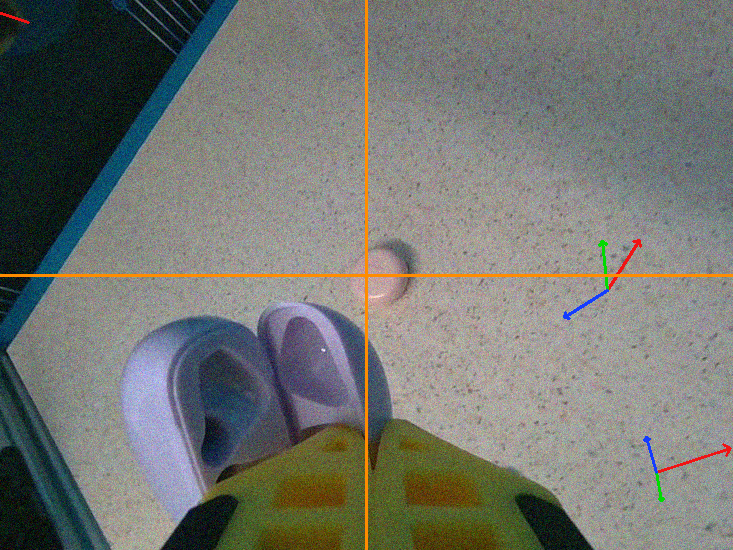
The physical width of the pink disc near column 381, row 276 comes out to 4.6 cm.
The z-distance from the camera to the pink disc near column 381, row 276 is 35.5 cm.
